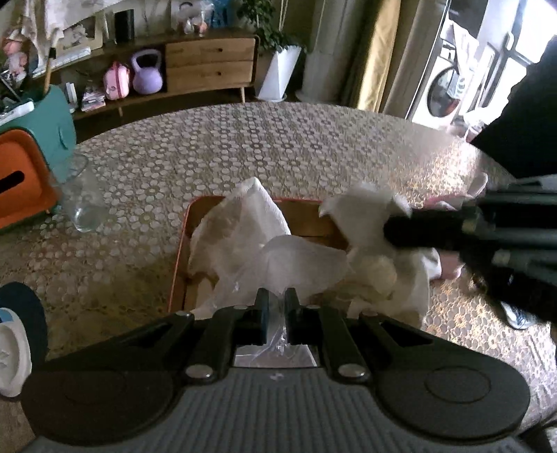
Question: Give me the range from the camera to the spot at (x=110, y=201). Report lengths in metres. Answer in JSON.
Answer: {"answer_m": 0.29}

Question: Tell me which of the spot at (x=313, y=101) and the spot at (x=189, y=124) is more distant from the lens. Answer in JSON.
Answer: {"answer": "spot at (x=313, y=101)"}

Question: Estimate the true distance between the spot at (x=313, y=101) and the spot at (x=189, y=124). Report lengths in metres. Answer in JSON.
Answer: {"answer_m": 1.44}

Question: Please determine whether the spot at (x=162, y=83) is closer to the camera than the spot at (x=464, y=114). Answer in JSON.
Answer: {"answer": true}

Question: What is the Euclidean distance between the spot at (x=464, y=114) and the spot at (x=147, y=319)? Report lengths in metres. Answer in JSON.
Answer: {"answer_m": 2.92}

